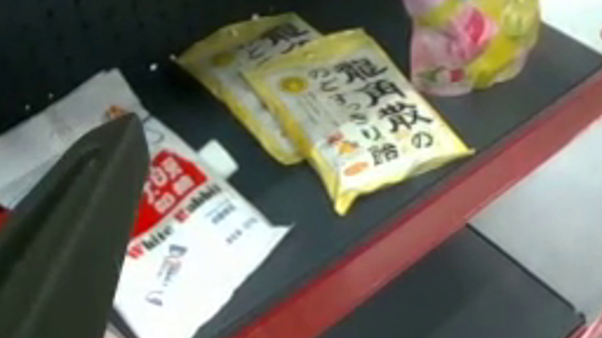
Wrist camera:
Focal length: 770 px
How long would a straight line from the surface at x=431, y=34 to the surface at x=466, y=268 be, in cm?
42.4 centimeters
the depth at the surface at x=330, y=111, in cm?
66.0 centimeters
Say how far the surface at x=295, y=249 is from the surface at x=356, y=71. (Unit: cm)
19.3 centimeters
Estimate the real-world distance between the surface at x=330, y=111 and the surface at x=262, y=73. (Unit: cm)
8.2 centimeters
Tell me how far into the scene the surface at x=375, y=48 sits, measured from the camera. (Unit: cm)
72.8 centimeters
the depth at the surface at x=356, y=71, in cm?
69.8 centimeters
